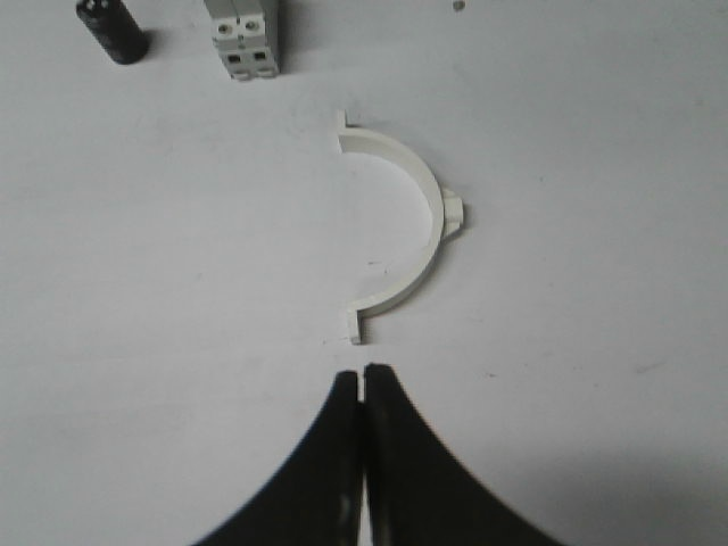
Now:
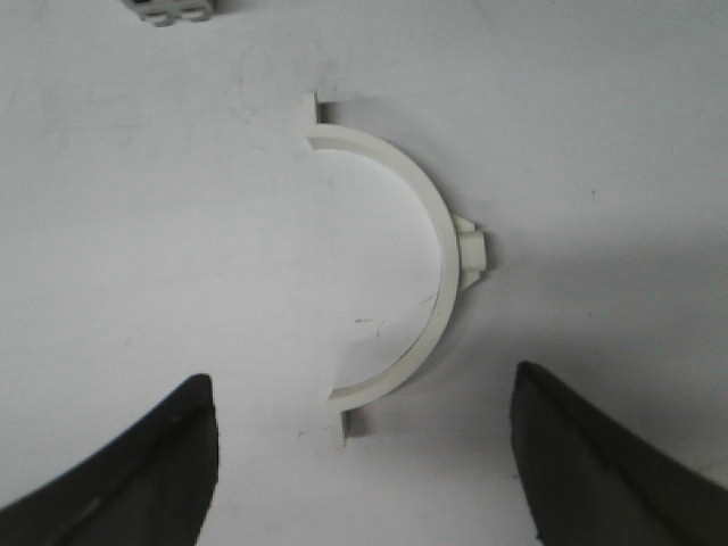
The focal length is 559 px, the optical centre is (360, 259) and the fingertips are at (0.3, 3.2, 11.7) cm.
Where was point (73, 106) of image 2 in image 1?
[178, 127]
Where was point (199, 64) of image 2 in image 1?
[267, 103]
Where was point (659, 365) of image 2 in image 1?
[599, 294]
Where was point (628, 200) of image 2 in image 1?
[568, 185]
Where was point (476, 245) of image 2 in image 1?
[456, 202]
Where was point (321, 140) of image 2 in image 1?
[348, 140]
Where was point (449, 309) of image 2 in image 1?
[435, 247]
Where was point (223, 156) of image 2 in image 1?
[278, 157]
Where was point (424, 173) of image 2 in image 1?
[420, 157]
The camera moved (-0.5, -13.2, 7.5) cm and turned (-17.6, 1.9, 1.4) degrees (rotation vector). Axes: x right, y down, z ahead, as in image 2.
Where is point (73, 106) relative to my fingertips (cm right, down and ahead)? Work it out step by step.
Match in image 1: (178, 127)
Lens distortion: small
Without the rotation = (178, 127) rotated by (17.6, -1.9, -1.4) degrees = (125, -73)
Parallax in y = -73 - 106 = -179 px
Pixels from centre = -73 - 259 = -332 px
Depth = (focal length × move down - pixels from centre × move ahead) / parallax = (559 × (-13.2) - (-332) × 7.5) / (-179) = (-7378.8 - (-2490)) / (-179) = -4888.8 / (-179) = 27.3 cm
Right of the camera = (x - centre x) × depth / focal length = (73 - 360) × 27.3 / 559 = -14.0 cm
Down from the camera = (y - centre y) × depth / focal length = (106 - 259) × 27.3 / 559 = -7.5 cm
From the fingertips = (right, down, depth) - fingertips = (-14.0, -7.5, 27.3) - (0.3, 3.2, 11.7) = (-14.3, -10.7, 15.6) cm
If I closed now, would that point be between the fingertips? no
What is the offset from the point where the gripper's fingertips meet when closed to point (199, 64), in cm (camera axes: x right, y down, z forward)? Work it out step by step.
Match in image 1: (267, 103)
Lens distortion: small
Without the rotation = (267, 103) rotated by (17.6, -1.9, -1.4) degrees = (225, -105)
Parallax in y = -105 - 64 = -169 px
Pixels from centre = -105 - 259 = -364 px
Depth = (focal length × move down - pixels from centre × move ahead) / parallax = (559 × (-13.2) - (-364) × 7.5) / (-169) = (-7378.8 - (-2730)) / (-169) = -4648.8 / (-169) = 27.5 cm
Right of the camera ≈ -7.8 cm
Down from the camera ≈ -9.5 cm
From the fingertips = (right, down, depth) - fingertips = (-7.8, -9.5, 27.5) - (0.3, 3.2, 11.7) = (-8.1, -12.7, 15.8) cm
If I closed now, would that point be between the fingertips? no
